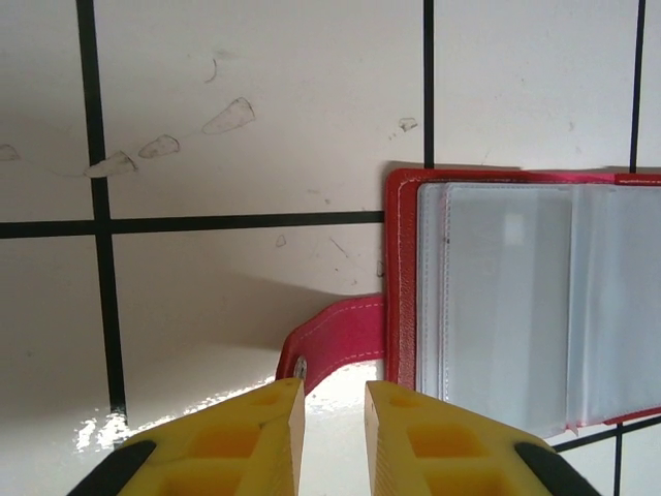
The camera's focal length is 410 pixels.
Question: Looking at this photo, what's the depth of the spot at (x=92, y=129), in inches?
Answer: 4.1 in.

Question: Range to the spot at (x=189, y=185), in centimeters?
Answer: 11.3 cm.

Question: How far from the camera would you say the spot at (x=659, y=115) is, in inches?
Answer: 6.8 in.

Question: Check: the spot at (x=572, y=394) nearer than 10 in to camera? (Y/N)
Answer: Y.

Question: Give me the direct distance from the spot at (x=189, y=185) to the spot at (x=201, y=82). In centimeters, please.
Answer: 2.9 cm.

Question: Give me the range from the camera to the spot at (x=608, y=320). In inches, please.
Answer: 6.4 in.

